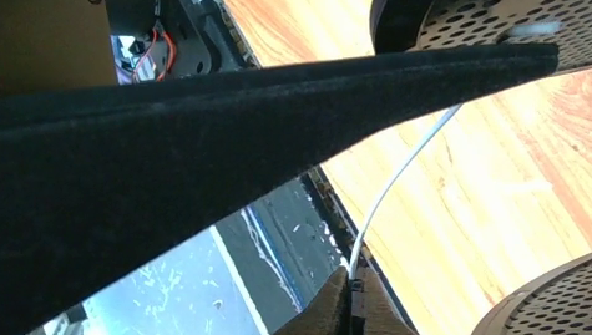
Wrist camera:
<question>I need to know which is nearer the camera, the spot at (70, 153) or the spot at (527, 115). Answer in a sentence.</question>
<answer>The spot at (70, 153) is closer to the camera.</answer>
<question>Estimate the camera's range to the spot at (568, 80). Give it in m. Answer in a sentence.</question>
<answer>The depth is 0.224 meters.</answer>
<question>Taking 0.3 meters as the threshold, is the spot at (297, 203) beyond it from the camera? (Y/N)</question>
<answer>Y</answer>
<question>Roughly how far is the spot at (527, 115) from the spot at (470, 143) in the actual scene? Give it in m. Answer in a sentence.</question>
<answer>I get 0.035 meters.</answer>
<question>Depth reading at the spot at (470, 143)? Give it in m. Answer in a sentence.</question>
<answer>It's roughly 0.267 meters from the lens.</answer>
<question>I'd like the distance from the camera to the spot at (16, 201). Give it in m. Tell me briefly.</question>
<answer>Roughly 0.044 meters from the viewpoint.</answer>
